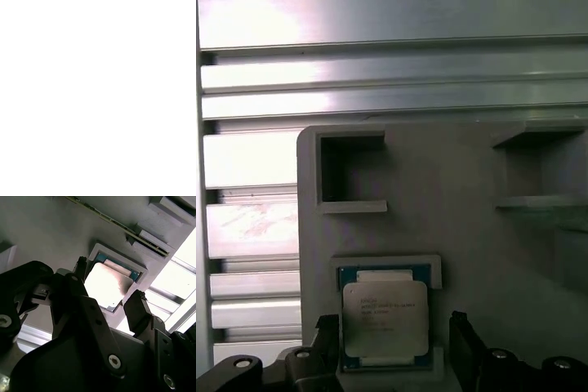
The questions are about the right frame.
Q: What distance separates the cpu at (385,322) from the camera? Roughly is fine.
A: Approx. 16cm.
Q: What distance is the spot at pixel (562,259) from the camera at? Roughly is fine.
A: Approx. 18cm.
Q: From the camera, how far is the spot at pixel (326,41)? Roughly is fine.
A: Approx. 18cm.
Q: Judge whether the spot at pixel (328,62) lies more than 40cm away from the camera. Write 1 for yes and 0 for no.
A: 0
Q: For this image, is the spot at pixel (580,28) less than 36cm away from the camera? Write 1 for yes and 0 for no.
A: 1
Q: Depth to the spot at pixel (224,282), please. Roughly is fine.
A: Approx. 18cm.
